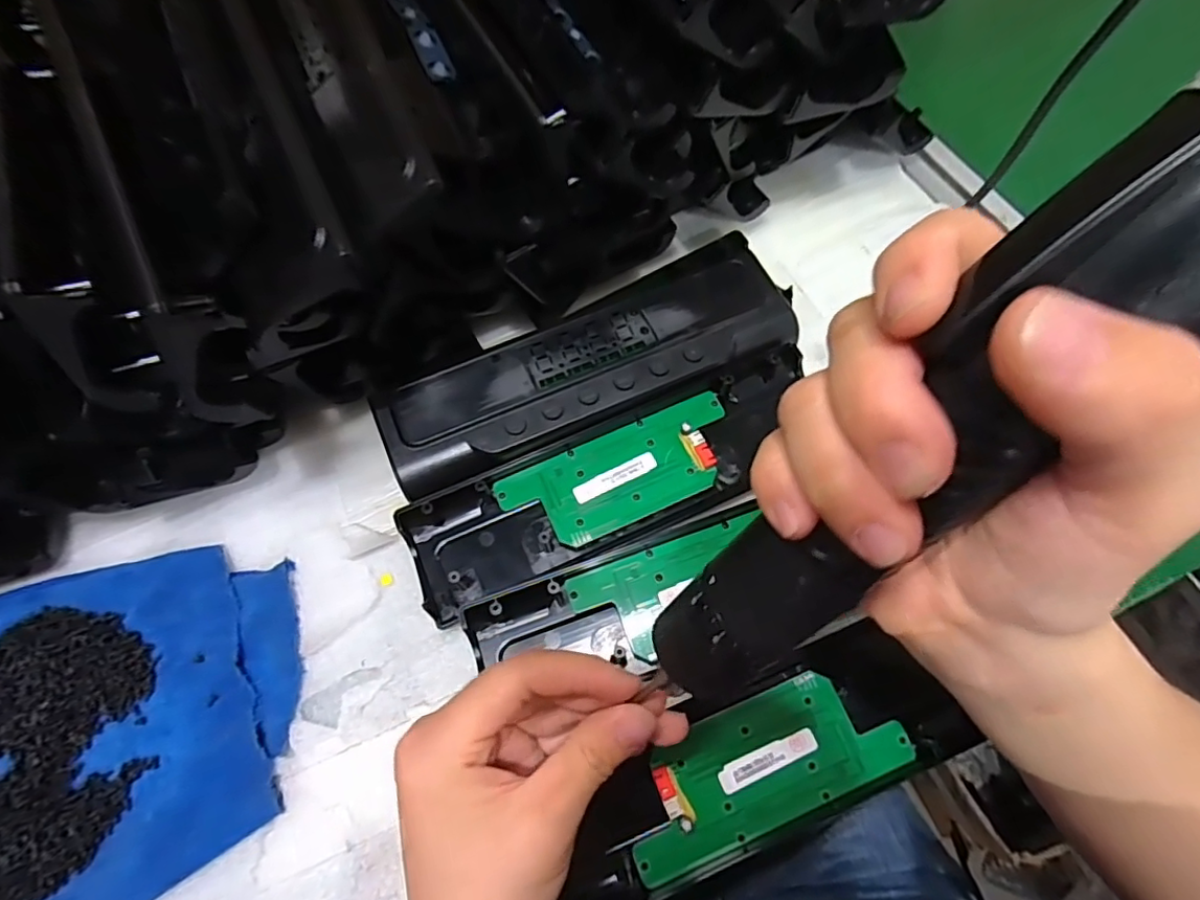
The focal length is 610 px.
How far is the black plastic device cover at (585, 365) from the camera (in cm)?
35.4
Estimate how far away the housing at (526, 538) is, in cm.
33.9
